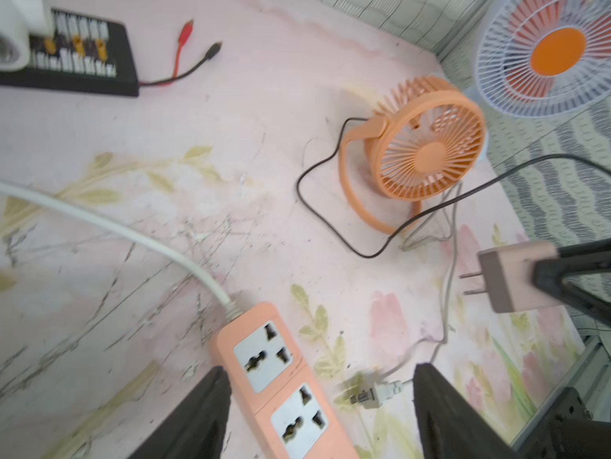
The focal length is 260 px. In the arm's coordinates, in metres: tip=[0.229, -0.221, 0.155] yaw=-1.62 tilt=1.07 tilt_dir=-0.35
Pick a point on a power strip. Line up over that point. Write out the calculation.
Power strip: at (278, 393)
Where the gripper would land: (247, 387)
Gap right in the image ≈ 0.022 m
Gap up in the image ≈ -0.004 m
Image right, in the arm's axes = (cos(yaw), sin(yaw)) = (cos(-1.62), sin(-1.62)) = (-0.049, -0.999)
Image up, in the arm's axes = (-sin(yaw), cos(yaw)) = (0.999, -0.049)
Move = gap right × image right + gap up × image up = 0.022 × (-0.049, -0.999) + (-0.004) × (0.999, -0.049) = (-0.005, -0.022) m
Target = tip + move = (0.229, -0.221) + (-0.005, -0.022) = (0.224, -0.243) m
Distance to move = √((-0.005)² + (-0.022)²) = 0.023 m
Lined up before moving (within 0.02 m)? 0.023 ≥ 0.02, so no
